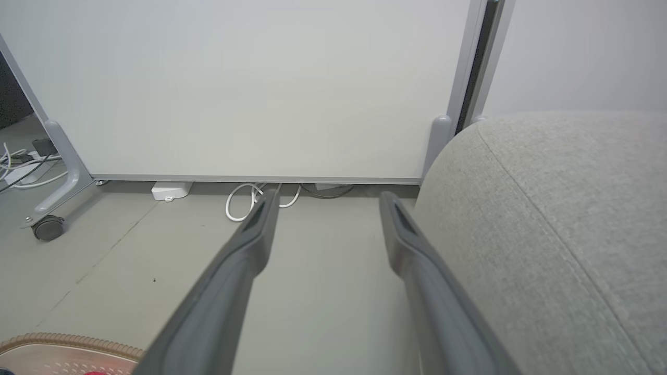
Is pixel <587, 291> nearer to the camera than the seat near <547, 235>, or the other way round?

pixel <587, 291>

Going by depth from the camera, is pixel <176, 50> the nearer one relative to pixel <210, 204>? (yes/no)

yes

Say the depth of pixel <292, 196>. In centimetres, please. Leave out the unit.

72.6

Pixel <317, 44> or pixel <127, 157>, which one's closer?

pixel <317, 44>

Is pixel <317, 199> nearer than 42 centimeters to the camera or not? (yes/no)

no

